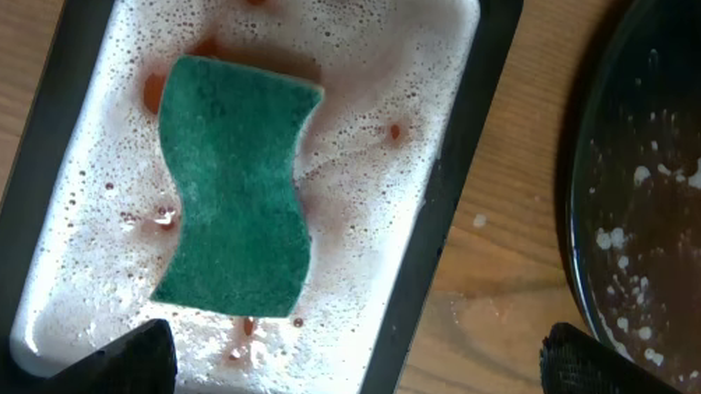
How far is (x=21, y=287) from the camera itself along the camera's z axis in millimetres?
218

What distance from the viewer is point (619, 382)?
2.73 inches

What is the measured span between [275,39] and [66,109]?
0.343ft

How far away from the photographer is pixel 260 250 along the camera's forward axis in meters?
0.22

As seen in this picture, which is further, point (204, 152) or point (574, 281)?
point (574, 281)

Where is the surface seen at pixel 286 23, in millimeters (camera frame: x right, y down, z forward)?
(-32, -89, 229)

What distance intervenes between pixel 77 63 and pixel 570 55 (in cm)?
26.9

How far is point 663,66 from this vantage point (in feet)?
0.90

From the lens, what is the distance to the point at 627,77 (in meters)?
0.27

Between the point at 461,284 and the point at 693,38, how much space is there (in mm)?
212

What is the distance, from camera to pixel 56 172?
21.6cm

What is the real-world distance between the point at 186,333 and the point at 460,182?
0.551 feet

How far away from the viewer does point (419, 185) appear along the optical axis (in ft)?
0.83

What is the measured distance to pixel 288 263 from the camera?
226mm

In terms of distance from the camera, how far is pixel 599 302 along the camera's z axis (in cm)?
28.2

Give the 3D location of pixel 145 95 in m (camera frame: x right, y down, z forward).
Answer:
(-0.099, -0.049, 0.220)

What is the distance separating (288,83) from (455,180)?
0.11 meters

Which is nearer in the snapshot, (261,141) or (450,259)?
(261,141)

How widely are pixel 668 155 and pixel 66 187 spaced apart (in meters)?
0.34

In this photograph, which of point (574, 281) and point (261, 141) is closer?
point (261, 141)

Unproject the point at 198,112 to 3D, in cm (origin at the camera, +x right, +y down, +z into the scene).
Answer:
(-6.9, -3.9, 20.7)
